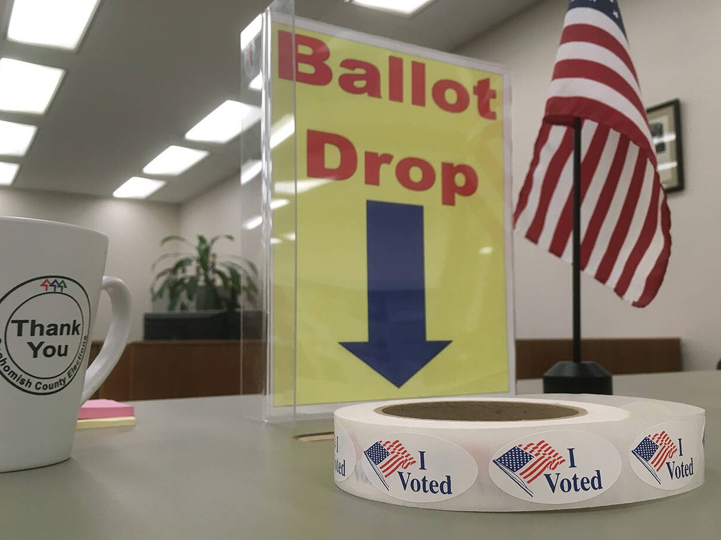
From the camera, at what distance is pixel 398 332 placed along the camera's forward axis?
59 centimetres

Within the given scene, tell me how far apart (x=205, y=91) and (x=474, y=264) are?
15.8 ft

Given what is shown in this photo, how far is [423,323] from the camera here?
0.60m

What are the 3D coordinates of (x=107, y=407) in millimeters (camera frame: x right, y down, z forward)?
(-201, 109, 519)

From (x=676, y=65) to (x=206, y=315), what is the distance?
2854 millimetres

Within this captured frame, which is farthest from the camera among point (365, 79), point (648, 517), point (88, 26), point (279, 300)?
point (88, 26)

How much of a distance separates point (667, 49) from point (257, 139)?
3.08 metres

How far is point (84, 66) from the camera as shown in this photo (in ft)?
15.1

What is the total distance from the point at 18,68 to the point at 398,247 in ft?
15.7

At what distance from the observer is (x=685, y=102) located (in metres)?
2.92

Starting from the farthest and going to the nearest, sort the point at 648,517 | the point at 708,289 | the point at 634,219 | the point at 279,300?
the point at 708,289 > the point at 634,219 > the point at 279,300 > the point at 648,517

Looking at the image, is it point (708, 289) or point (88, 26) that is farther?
point (88, 26)

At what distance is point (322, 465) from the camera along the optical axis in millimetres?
334

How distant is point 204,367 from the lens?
314cm

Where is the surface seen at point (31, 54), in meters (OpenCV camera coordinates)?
(-2.18, -1.43, 4.32)

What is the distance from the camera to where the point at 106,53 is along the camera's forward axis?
4.41 metres

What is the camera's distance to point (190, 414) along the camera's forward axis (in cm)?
57

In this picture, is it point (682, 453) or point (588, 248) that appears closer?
point (682, 453)

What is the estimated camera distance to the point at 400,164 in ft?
2.01

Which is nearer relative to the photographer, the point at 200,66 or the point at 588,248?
the point at 588,248

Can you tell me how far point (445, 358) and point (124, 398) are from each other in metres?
2.93

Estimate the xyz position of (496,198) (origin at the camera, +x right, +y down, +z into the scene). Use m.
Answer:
(0.14, -0.07, 0.67)

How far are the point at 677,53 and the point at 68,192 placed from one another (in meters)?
7.37
